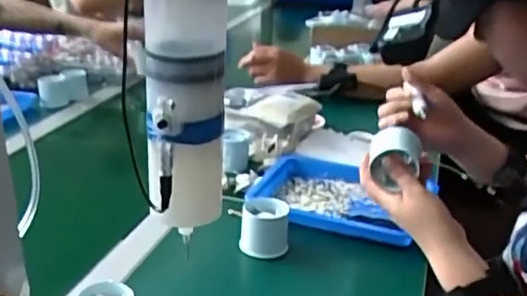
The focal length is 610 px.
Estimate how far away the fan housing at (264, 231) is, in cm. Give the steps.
Edges: (264, 197), (264, 259)
Real size ≈ 7.1 cm
Size in pixels = 259 − 197 = 62 px
Depth = focal length × real size ÷ size in pixels = 610 × 7.1 ÷ 62 = 69.9 cm
